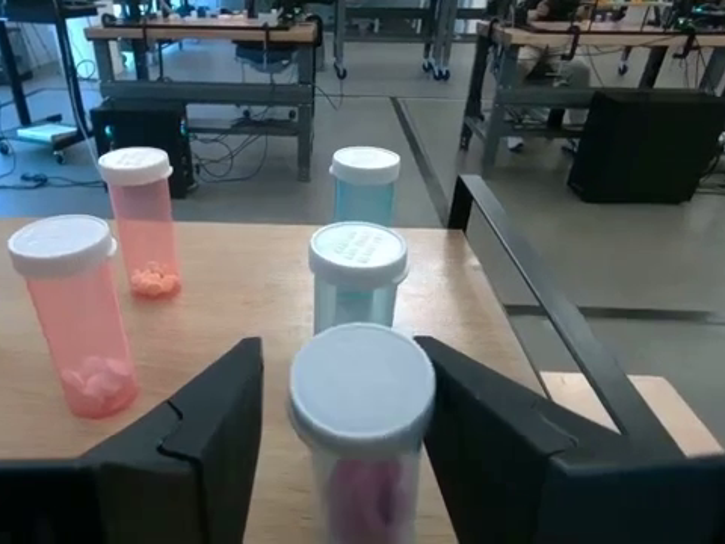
Does the end effector need a leftward or rightward shift to align with the cap located at [62, 244]?
A: right B: left
=> B: left
Does pointing the jaws straight at the cap located at [62, 244] require an upward or a downward shift in the gripper camera image?
A: down B: up
=> B: up
Would the hand remain short of the cap located at [62, 244] following a 7 cm forward move along its axis?
A: Yes B: No
=> B: No
